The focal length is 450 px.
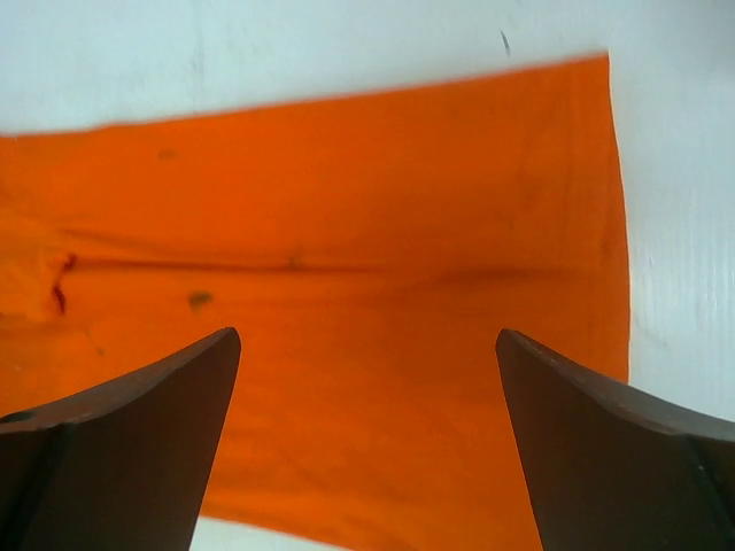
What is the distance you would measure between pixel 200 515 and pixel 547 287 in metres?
0.30

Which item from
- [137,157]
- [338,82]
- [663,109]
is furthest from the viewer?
[137,157]

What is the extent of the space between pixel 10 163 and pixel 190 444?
0.40m

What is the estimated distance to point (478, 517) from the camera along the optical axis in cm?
27.7

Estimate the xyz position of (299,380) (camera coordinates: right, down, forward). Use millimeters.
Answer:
(-48, 68, 310)

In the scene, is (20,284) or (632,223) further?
(20,284)

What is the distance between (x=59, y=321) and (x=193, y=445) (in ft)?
1.11

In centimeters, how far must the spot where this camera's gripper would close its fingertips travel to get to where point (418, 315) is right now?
13.8

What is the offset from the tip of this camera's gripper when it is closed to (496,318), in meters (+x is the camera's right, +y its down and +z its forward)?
(0.078, 0.005, 0.120)

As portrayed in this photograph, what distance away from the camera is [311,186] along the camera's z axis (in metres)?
0.30

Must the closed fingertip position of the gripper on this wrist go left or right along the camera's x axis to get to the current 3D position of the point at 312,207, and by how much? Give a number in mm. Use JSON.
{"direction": "left", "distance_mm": 36}

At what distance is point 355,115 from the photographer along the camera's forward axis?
11.34 inches

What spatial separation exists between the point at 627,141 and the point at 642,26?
61 millimetres

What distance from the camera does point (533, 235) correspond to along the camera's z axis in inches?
10.22

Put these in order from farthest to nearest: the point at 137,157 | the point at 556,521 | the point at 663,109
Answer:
1. the point at 137,157
2. the point at 663,109
3. the point at 556,521

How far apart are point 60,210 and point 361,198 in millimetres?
260

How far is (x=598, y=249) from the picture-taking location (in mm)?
250

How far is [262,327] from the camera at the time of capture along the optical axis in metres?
0.32

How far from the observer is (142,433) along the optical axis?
8.7 cm

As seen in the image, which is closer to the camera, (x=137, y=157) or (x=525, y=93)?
(x=525, y=93)

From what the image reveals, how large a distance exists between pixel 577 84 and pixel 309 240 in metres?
0.18

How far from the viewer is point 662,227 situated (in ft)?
0.80

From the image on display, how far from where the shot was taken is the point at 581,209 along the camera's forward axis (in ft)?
0.83

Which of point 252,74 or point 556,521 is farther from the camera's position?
point 252,74

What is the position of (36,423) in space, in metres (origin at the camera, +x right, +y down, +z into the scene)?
(-0.051, 0.022, 0.068)

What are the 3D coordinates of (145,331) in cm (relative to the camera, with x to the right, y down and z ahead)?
(-17.4, 3.8, 34.7)

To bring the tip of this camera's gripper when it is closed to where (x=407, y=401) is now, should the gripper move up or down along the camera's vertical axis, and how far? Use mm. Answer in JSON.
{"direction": "down", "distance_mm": 59}
